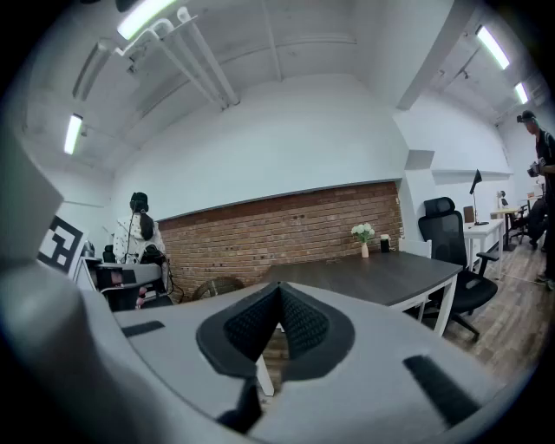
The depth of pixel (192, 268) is 144 centimeters.
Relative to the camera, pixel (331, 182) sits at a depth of 110 centimeters.
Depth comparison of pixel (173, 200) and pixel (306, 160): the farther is pixel (173, 200).
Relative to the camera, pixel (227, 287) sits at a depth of 121 centimeters.
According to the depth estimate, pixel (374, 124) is 104 centimeters from the camera.
